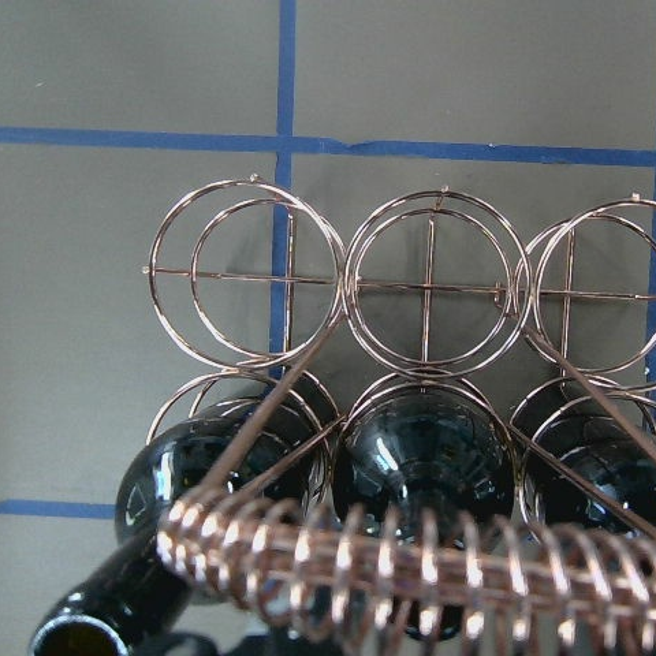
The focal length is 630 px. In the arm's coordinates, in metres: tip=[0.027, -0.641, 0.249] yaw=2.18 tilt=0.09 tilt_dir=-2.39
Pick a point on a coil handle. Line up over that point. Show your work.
Coil handle: pixel (491, 574)
Where the gripper would land: (458, 561)
Offset right in the picture ≈ 0.004 m
Offset up in the picture ≈ 0.014 m (measured in the arm's xy plane; from this camera angle, the point appears below the landing spot)
Picture right, in the arm's axes = (cos(yaw), sin(yaw)) = (cos(2.18), sin(2.18)) = (-0.572, 0.820)
Picture up, in the arm's axes = (-sin(yaw), cos(yaw)) = (-0.820, -0.572)
Move = offset right × picture right + offset up × picture up = 0.004 × (-0.572, 0.820) + 0.014 × (-0.820, -0.572) = (-0.014, -0.005) m
New position = tip + move = (0.027, -0.641) + (-0.014, -0.005) = (0.013, -0.646) m
Distance to move = √((-0.014)² + (-0.005)²) = 0.015 m
Lined up before the move (within 0.02 m)? 0.015 < 0.02, so yes
